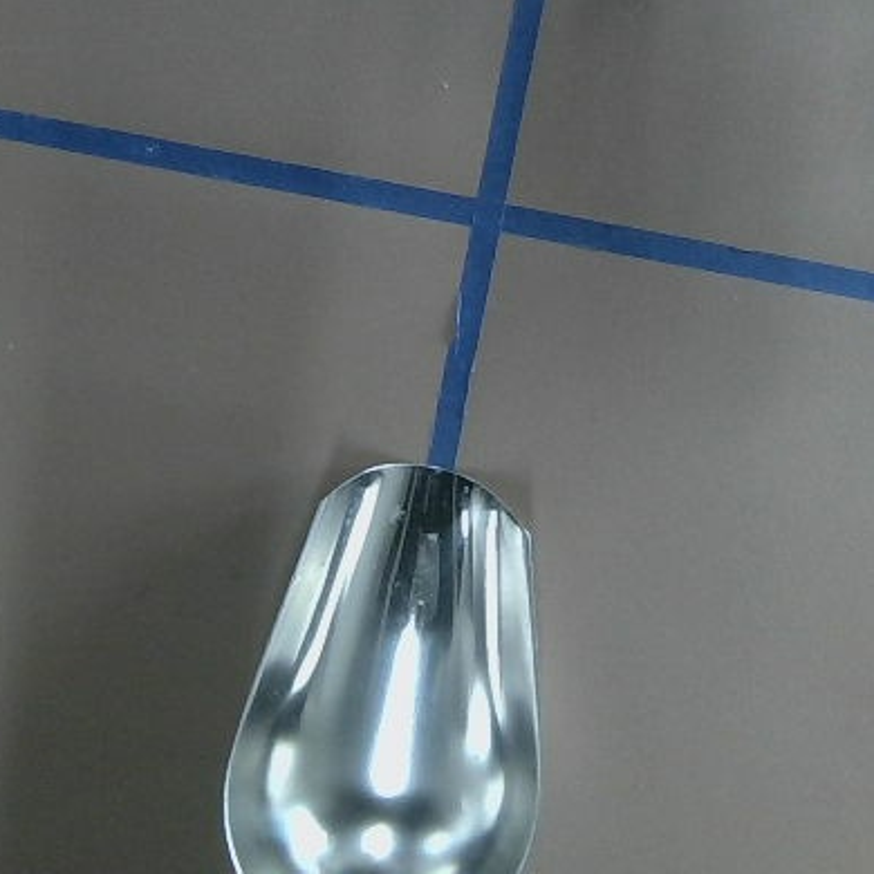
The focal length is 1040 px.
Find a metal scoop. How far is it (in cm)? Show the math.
Pixel: (388, 738)
Endpoints: (261, 668), (534, 668)
Size in the image = 534 - 261 = 273 px
Real size ~ 8.9 cm
Depth = focal length * real size / size in the image = 1040 * 8.9 / 273 = 33.9 cm
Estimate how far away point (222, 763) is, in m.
0.357
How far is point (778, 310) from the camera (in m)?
0.362
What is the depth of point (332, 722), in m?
0.330
